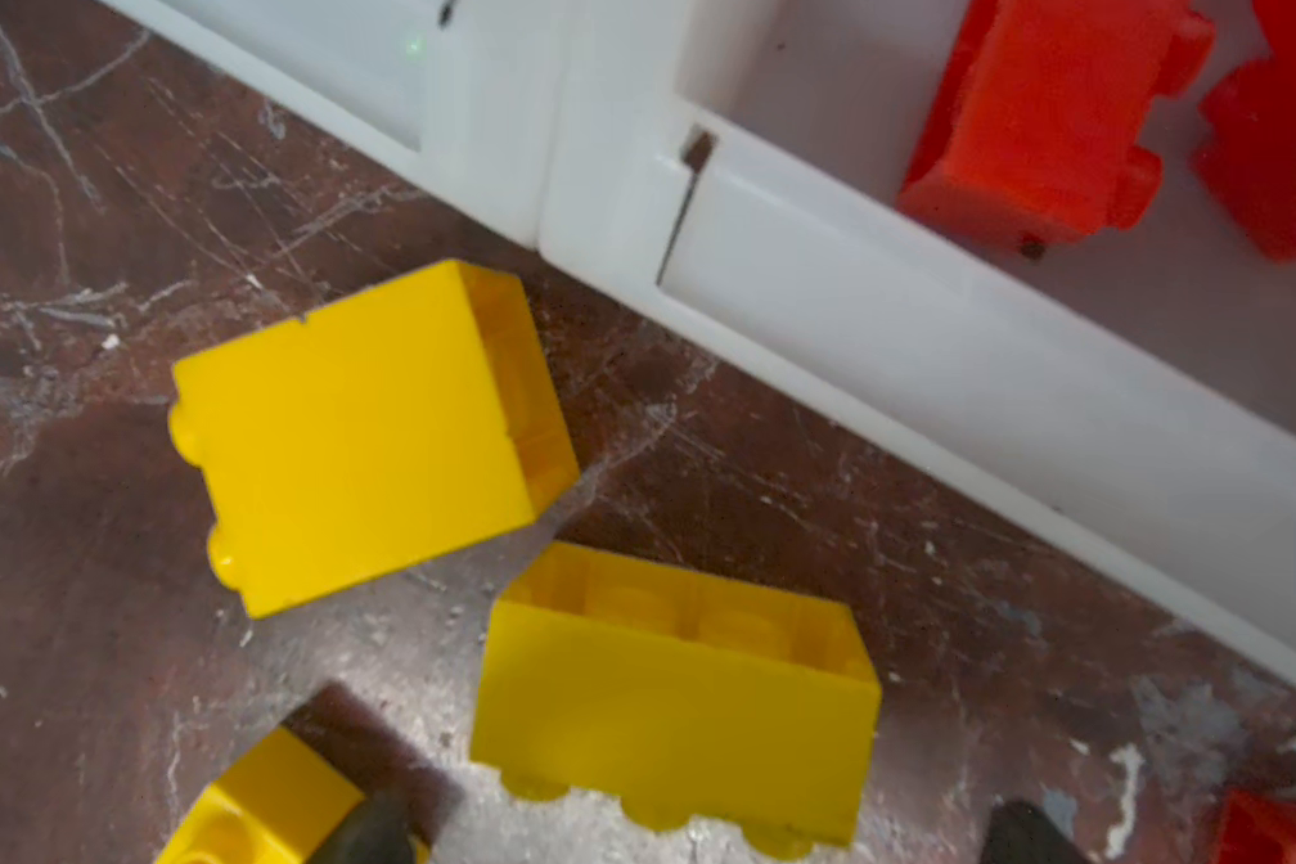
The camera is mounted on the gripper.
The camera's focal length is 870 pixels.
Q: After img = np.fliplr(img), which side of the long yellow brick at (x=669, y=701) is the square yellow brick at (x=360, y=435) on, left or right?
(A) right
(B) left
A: A
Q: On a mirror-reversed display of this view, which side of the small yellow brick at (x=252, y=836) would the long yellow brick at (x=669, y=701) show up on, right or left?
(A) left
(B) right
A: A
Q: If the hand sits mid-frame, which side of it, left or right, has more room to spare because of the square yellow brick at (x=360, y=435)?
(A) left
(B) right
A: B
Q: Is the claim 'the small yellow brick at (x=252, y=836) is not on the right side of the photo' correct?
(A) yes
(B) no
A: A
